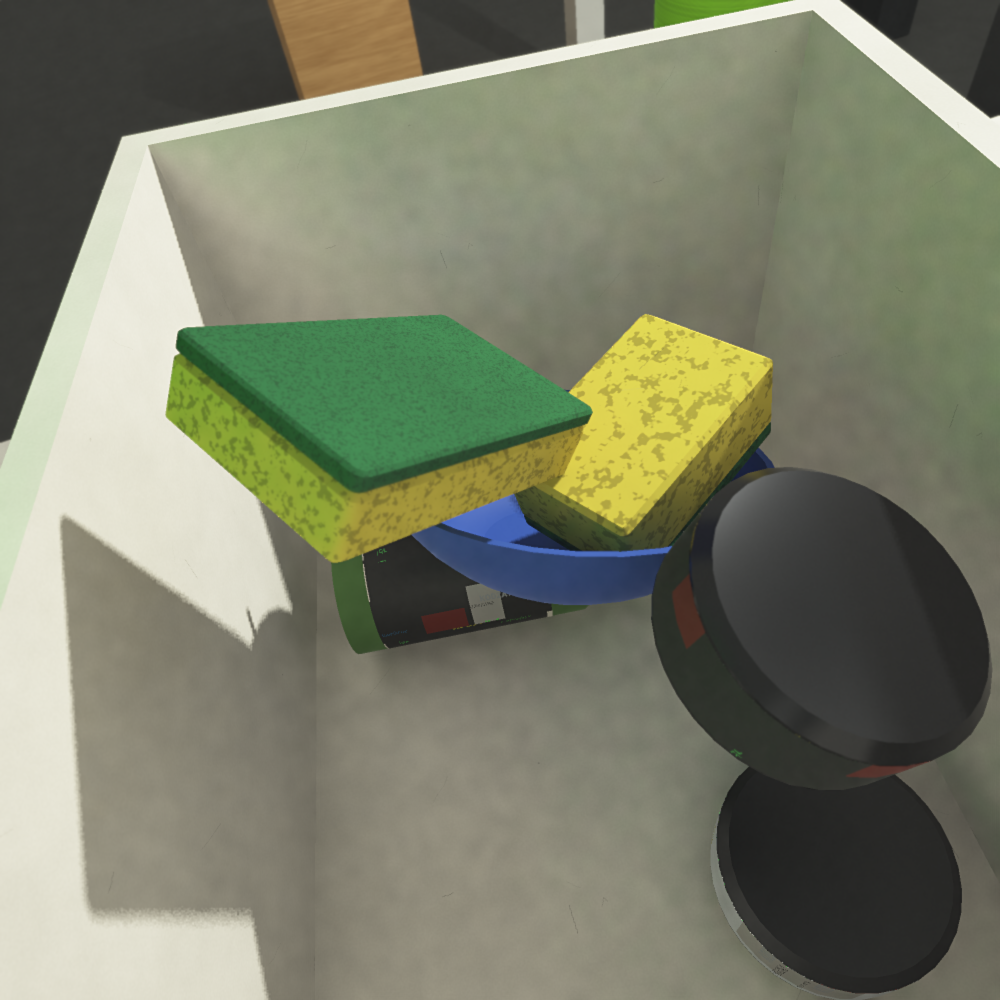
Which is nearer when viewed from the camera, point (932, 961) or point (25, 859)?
point (25, 859)

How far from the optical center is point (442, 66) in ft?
8.147

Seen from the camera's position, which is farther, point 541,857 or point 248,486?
point 541,857

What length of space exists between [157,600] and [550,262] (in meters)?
0.244

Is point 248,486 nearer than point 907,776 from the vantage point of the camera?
Yes

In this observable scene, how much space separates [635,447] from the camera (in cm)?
25.3

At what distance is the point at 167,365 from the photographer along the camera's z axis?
278mm

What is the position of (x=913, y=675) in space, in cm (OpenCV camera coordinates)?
(10.2, 4.3, 18.3)

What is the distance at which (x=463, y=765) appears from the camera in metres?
0.349

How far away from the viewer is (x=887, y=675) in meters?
0.182

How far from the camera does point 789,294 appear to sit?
1.230ft

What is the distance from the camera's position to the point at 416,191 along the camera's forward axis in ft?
1.096

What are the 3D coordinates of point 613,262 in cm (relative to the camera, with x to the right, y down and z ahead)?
(5.8, -12.1, 37.8)

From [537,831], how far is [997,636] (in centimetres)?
19.7

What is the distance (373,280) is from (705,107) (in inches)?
6.67

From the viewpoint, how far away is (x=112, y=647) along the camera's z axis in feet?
0.671

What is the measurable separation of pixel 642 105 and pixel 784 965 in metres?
0.340
